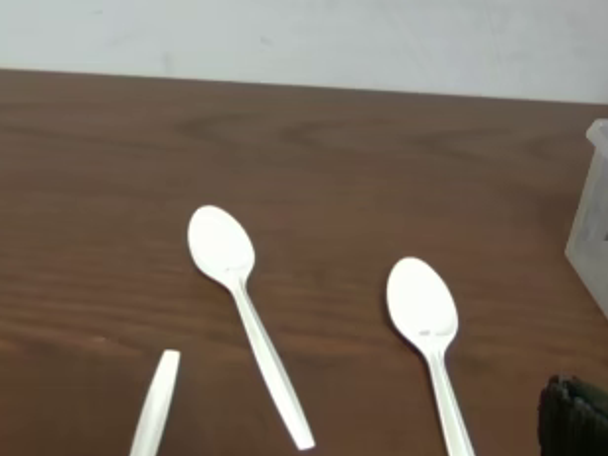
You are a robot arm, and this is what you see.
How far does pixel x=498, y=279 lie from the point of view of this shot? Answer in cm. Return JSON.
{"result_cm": 40.8}
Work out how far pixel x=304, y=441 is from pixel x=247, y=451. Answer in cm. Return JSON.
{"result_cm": 2.6}
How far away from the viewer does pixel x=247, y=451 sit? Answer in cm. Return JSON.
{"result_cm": 28.6}
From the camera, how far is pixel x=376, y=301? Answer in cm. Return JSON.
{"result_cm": 37.8}
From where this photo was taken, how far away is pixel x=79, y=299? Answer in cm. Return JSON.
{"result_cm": 34.8}
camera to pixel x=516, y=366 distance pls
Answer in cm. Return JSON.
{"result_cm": 35.1}
